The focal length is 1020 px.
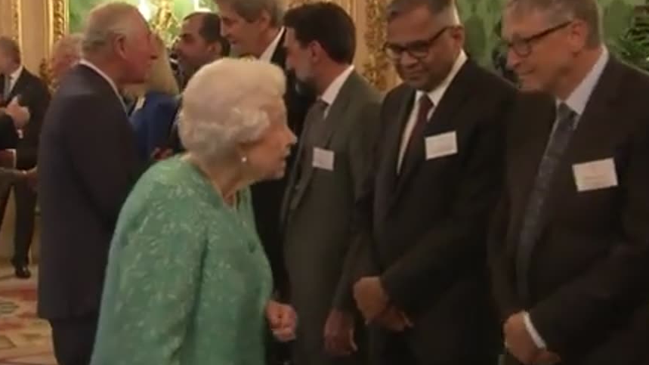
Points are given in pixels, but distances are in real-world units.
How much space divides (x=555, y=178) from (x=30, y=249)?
714cm

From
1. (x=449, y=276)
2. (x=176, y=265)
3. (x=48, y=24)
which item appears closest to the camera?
(x=176, y=265)

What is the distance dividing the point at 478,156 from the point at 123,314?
1.05m

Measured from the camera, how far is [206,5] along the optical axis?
907 centimetres

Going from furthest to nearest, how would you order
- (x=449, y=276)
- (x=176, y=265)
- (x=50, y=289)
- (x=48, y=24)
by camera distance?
(x=48, y=24)
(x=50, y=289)
(x=449, y=276)
(x=176, y=265)

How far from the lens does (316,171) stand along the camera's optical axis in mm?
3022

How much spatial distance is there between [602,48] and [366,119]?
90 centimetres

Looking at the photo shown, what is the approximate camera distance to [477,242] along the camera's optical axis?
259 centimetres

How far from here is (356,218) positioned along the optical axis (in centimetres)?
291

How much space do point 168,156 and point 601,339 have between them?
1.94 m

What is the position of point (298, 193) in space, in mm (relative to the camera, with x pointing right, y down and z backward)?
(-77, 34, -3064)

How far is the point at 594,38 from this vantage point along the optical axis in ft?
7.31

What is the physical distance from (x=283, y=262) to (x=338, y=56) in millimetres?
669

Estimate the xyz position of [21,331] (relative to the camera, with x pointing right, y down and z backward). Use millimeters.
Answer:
(-1827, 899, -6236)

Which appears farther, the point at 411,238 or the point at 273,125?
the point at 411,238

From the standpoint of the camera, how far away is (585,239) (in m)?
2.15

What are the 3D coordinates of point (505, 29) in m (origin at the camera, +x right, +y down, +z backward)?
(0.41, -0.35, -2.33)

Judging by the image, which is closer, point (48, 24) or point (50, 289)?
point (50, 289)

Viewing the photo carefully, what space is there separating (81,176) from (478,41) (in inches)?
180

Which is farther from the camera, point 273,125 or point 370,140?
point 370,140

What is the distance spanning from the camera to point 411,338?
2.67 meters

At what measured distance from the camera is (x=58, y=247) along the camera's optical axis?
3.05 meters

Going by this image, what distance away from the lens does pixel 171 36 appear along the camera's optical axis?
883 cm
